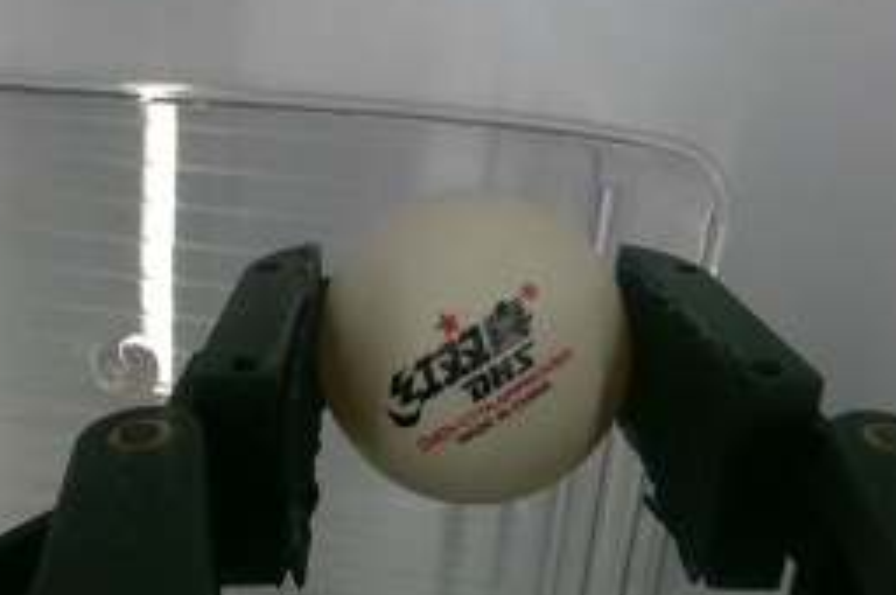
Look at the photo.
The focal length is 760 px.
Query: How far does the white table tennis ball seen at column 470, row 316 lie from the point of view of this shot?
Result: About 8 cm from the camera.
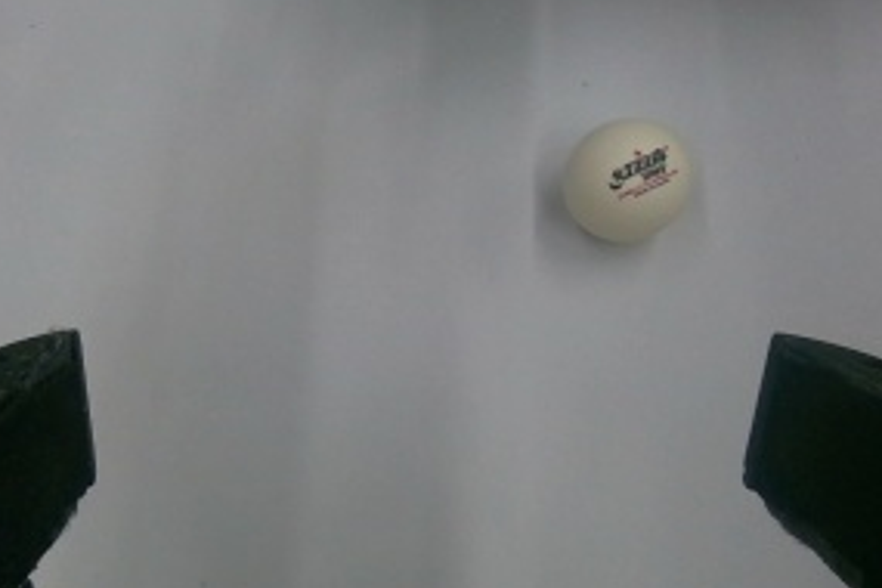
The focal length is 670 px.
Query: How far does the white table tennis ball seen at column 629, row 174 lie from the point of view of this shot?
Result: About 20 cm from the camera.
